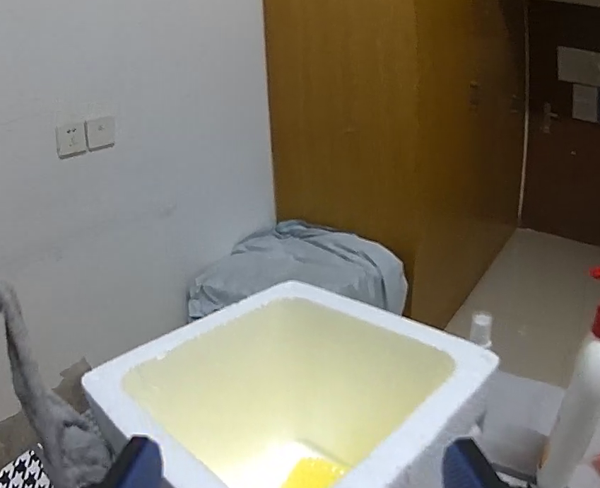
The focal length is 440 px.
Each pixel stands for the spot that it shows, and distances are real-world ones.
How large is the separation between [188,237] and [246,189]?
0.316 metres

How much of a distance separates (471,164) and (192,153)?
1.265 meters

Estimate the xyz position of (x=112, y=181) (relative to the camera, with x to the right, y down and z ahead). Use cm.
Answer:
(-52.2, -19.3, 113.3)

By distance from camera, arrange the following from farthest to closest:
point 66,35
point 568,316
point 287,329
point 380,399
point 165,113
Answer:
point 568,316 → point 165,113 → point 66,35 → point 287,329 → point 380,399

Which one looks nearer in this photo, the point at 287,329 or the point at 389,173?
the point at 287,329

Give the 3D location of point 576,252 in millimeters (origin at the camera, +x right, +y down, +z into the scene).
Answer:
(2196, -32, 2961)

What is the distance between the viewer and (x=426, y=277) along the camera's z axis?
1616 mm

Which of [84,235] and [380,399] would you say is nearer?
[380,399]

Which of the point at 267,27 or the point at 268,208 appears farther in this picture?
the point at 268,208

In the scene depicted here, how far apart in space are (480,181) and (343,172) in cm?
99.7

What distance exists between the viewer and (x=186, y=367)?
0.258 m

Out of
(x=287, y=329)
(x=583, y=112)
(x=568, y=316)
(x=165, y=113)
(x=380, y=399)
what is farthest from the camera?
(x=583, y=112)

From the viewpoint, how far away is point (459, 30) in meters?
1.550

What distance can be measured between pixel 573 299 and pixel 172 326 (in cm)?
224.0

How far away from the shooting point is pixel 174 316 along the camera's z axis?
1395mm

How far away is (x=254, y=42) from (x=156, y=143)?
570 mm

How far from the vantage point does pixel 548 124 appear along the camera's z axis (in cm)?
312.6

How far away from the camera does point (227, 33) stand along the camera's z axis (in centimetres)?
137.6

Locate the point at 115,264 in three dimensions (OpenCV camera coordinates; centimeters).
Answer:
(-53.6, 4.5, 118.3)

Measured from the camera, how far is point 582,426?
253 mm

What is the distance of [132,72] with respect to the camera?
112.0 cm

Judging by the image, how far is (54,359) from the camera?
3.399 ft

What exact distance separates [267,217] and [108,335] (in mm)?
788
